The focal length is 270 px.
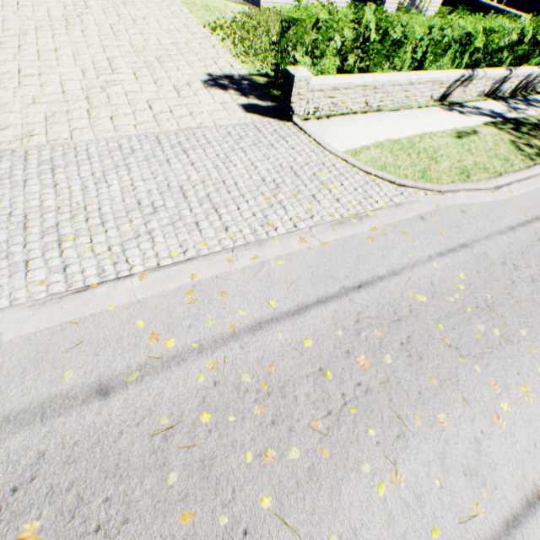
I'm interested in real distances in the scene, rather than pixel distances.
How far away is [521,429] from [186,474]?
362cm

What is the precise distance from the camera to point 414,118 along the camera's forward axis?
725 centimetres

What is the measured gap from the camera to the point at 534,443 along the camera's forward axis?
9.71 feet

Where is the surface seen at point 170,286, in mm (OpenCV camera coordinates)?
(-1274, 210, 3441)

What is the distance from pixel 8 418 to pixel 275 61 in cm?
1028

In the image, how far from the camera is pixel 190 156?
504 cm

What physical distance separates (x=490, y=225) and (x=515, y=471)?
4.08 meters

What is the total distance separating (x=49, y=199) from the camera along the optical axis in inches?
155

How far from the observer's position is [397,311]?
3699 millimetres

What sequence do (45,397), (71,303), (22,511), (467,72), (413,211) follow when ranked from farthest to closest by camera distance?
(467,72) → (413,211) → (71,303) → (45,397) → (22,511)

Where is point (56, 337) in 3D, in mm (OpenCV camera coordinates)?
(-2299, 730, 2902)

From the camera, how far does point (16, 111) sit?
17.0 feet

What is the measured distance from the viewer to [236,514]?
2.30 metres

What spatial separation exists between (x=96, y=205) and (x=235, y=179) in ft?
7.25

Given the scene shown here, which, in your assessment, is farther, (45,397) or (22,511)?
(45,397)

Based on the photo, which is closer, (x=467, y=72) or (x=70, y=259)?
(x=70, y=259)

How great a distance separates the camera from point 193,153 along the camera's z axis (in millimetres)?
5098

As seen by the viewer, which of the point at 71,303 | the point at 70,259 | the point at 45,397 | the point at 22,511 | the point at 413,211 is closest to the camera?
the point at 22,511

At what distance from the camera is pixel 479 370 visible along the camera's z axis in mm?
3363

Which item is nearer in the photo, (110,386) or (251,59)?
(110,386)

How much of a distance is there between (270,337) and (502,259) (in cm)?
431

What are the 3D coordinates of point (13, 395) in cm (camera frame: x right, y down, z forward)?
(-243, 119, 256)

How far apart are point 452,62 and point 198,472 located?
11.7 meters
